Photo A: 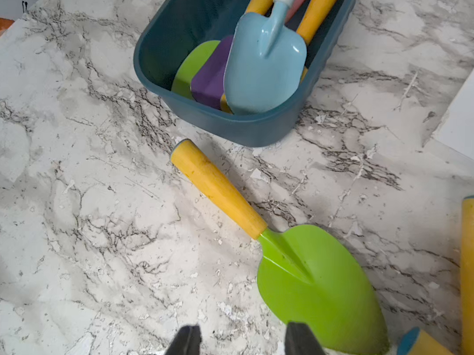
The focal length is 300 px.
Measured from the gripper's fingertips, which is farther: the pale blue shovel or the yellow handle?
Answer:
The pale blue shovel.
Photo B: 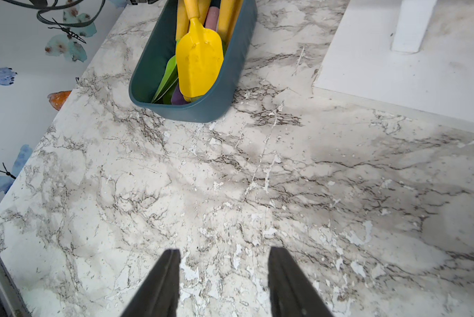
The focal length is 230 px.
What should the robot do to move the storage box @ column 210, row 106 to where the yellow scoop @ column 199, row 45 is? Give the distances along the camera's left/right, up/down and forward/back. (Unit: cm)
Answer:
Left: 1.7 cm / up: 8.3 cm / forward: 3.1 cm.
